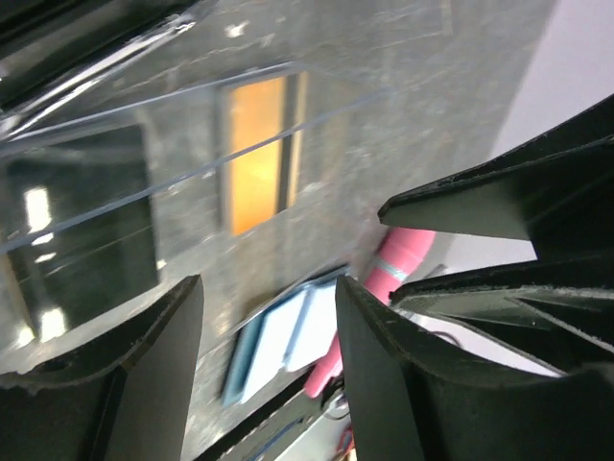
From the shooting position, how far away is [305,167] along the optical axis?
0.29 metres

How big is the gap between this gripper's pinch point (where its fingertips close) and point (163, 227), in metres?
0.09

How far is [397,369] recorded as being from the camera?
7.5 cm

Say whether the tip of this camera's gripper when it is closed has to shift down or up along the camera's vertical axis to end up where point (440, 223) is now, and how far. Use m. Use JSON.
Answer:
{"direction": "up", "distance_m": 0.022}

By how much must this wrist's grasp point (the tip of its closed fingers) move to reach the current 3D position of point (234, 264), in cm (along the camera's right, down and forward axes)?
(-3.6, 0.4, 13.0)

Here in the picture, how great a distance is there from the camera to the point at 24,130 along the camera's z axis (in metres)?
0.14

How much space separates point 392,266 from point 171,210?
31.1cm

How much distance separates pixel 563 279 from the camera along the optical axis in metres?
0.13

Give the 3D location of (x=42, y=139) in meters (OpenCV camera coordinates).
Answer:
(-0.098, -0.034, 0.146)

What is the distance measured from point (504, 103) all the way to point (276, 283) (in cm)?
48.6

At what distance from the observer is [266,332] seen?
33.4 centimetres

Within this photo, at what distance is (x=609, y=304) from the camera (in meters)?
0.15

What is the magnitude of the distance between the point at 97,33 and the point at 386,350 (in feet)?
0.48

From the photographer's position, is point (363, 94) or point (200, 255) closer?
point (200, 255)

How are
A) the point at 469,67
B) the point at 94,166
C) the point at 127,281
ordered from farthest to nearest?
1. the point at 469,67
2. the point at 127,281
3. the point at 94,166

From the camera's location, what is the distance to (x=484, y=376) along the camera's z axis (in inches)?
2.55

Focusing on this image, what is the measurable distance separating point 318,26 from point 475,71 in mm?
301

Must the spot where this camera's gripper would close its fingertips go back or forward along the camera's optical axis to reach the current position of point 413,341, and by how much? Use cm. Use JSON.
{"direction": "back", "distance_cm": 6.0}

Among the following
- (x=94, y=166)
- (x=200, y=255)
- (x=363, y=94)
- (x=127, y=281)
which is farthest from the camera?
(x=363, y=94)

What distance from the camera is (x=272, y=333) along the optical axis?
1.132 ft

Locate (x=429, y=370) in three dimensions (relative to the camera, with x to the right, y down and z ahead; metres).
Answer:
(0.020, 0.023, 0.070)

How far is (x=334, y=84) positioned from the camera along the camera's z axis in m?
0.28

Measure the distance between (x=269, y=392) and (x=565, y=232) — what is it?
0.34 meters

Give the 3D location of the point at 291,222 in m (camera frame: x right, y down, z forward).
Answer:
(-0.013, -0.006, 0.312)

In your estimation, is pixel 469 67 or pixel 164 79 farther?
pixel 469 67

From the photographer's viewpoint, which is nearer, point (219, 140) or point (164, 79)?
point (164, 79)

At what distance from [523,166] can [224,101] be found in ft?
0.45
